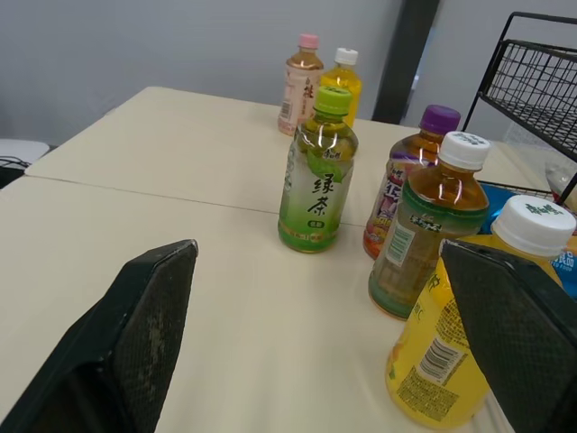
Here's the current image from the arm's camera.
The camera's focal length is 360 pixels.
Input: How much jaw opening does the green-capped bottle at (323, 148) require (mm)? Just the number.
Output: 60
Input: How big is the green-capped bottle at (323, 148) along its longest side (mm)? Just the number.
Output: 158
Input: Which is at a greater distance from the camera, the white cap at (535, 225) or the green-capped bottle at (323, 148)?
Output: green-capped bottle
